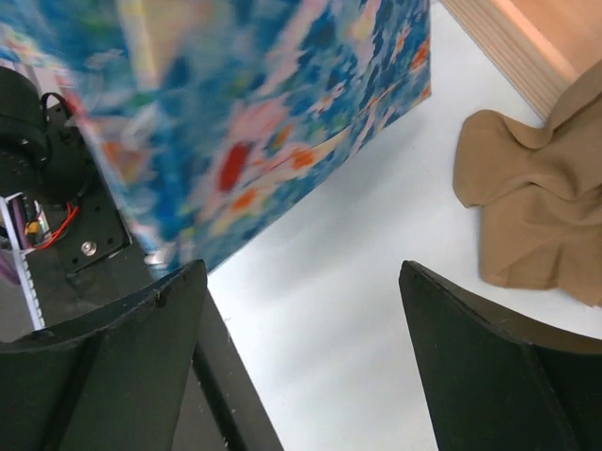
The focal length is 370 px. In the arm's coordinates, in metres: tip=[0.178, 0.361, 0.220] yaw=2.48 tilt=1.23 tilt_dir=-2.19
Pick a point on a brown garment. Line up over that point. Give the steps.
Brown garment: at (533, 178)
Going straight down, the gripper lands at: (327, 317)
Error right in the picture ≈ 0.179 m
Error up in the picture ≈ 0.106 m
Picture right, in the arm's axes = (cos(yaw), sin(yaw)) = (cos(2.48), sin(2.48)) = (-0.789, 0.614)
Picture up, in the arm's axes = (-sin(yaw), cos(yaw)) = (-0.614, -0.789)
Move = error right · picture right + error up · picture up = 0.179 · (-0.789, 0.614) + 0.106 · (-0.614, -0.789) = (-0.206, 0.026) m
Goal = tip + move = (0.178, 0.361) + (-0.206, 0.026) = (-0.028, 0.387) m
Length of the move = √((-0.206)² + 0.026²) = 0.208 m
Lined up to begin with (within 0.02 m)? 0.208 ≥ 0.02, so no
